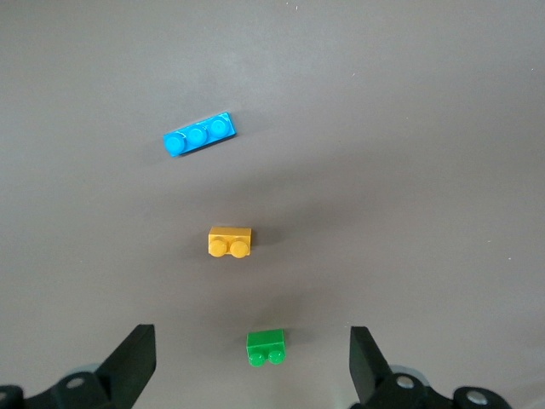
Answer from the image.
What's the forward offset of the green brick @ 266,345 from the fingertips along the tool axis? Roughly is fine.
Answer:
About 36 centimeters.
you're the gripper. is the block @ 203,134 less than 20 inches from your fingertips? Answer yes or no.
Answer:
yes
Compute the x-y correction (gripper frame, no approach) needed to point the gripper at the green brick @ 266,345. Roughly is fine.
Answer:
Left 1 centimeter, down 20 centimeters.
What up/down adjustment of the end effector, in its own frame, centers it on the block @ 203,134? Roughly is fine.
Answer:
Move the gripper 14 centimeters up.
